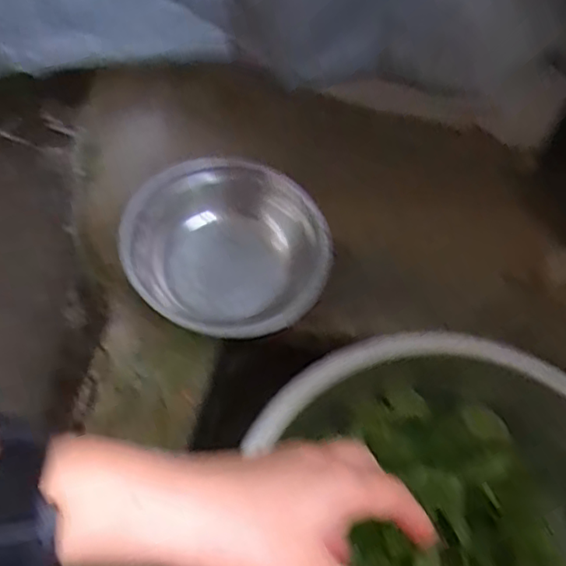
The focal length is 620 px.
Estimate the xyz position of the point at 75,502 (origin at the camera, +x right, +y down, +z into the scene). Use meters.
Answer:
(-0.076, 0.080, 0.224)

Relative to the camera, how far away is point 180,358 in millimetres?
614

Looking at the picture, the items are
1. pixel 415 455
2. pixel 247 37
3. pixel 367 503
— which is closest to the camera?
pixel 367 503

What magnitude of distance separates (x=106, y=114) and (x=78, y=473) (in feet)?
2.47

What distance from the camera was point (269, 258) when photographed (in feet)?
2.08

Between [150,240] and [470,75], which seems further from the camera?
[470,75]

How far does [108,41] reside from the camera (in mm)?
734

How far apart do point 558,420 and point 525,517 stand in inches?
4.23

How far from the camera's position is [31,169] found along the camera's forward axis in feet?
2.90

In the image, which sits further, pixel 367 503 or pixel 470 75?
pixel 470 75

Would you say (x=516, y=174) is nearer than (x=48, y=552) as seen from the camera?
No

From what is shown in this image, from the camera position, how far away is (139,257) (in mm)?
641

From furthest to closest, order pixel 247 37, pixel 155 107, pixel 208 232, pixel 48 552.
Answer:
pixel 155 107 > pixel 247 37 > pixel 208 232 > pixel 48 552

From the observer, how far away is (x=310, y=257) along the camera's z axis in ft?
2.01

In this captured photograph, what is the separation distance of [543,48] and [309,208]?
0.997 ft

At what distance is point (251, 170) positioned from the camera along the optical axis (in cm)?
66.6

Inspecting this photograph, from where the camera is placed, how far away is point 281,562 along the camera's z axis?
0.24 metres

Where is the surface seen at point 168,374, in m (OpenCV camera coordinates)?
(-0.114, 0.091, 0.616)

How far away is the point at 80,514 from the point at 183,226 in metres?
0.47

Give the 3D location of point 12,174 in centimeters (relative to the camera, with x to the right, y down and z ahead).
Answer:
(-39.2, -15.8, 88.2)

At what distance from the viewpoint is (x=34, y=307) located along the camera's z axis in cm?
80.2

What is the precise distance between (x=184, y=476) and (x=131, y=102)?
0.75 metres
